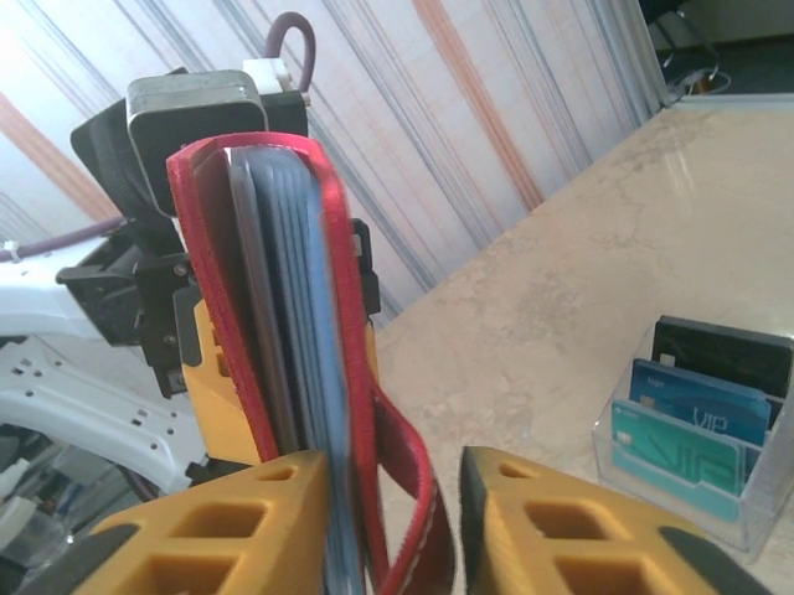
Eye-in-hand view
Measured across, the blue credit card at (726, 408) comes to 0.034 m.
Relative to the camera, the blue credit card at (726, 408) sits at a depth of 0.311 m.
